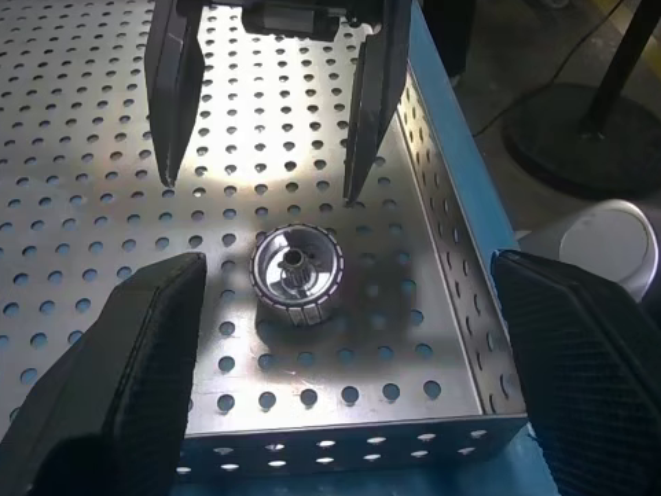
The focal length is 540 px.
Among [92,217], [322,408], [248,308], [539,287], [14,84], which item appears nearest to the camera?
[539,287]

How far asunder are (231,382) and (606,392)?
0.483 ft

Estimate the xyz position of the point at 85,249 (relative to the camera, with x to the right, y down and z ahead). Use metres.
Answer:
(-0.109, 0.001, 0.232)

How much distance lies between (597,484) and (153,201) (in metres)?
0.218

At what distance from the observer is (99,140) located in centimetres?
27.6

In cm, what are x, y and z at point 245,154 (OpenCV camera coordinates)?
(-4.4, -4.8, 27.2)

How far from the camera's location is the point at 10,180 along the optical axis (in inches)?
10.10

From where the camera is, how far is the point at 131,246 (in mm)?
235

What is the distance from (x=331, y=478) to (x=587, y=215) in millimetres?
273

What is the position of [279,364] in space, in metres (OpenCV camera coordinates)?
(-0.019, 0.044, 0.202)

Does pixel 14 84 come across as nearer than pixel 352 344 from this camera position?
No

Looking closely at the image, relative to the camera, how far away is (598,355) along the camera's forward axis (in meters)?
0.074

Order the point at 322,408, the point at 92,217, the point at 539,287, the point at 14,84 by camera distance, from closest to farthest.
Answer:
the point at 539,287
the point at 322,408
the point at 92,217
the point at 14,84

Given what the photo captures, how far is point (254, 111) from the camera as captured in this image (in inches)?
11.62

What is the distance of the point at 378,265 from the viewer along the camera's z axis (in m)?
0.230

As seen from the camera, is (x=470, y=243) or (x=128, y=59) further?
(x=128, y=59)

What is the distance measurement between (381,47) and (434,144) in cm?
7.6

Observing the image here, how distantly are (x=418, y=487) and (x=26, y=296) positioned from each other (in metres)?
0.169

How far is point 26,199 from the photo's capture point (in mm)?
248

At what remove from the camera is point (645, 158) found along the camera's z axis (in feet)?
4.284

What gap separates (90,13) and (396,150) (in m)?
0.245

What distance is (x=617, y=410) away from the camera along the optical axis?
70 mm

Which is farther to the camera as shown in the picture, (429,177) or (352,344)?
(429,177)
